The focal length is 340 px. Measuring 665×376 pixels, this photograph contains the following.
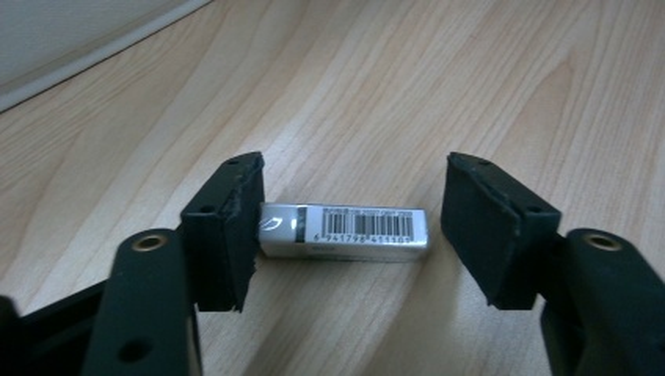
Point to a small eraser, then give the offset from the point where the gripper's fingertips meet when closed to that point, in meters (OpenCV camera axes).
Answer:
(345, 231), offset (-0.007, 0.004, -0.027)

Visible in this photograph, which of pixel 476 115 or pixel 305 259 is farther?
pixel 476 115

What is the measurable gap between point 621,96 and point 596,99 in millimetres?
10

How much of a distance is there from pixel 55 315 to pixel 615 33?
0.697ft

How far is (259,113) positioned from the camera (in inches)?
4.89

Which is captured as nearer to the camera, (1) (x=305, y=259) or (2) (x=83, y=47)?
(1) (x=305, y=259)

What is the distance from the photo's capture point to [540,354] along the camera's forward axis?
0.295 feet

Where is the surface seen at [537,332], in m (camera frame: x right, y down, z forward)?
(0.057, 0.040, 0.092)

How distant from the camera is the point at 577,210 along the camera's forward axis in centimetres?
10.9

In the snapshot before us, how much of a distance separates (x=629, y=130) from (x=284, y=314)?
13.8 cm

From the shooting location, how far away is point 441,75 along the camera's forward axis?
0.439 ft

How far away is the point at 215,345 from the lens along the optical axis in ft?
0.295

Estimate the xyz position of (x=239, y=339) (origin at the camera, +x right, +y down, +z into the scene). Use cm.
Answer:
(-2.5, 4.1, 9.1)

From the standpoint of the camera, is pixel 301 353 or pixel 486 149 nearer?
pixel 301 353

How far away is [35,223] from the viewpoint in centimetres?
10.4

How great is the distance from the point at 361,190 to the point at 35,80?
130 millimetres

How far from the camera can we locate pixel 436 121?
0.124 m

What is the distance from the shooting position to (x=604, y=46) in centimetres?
14.2
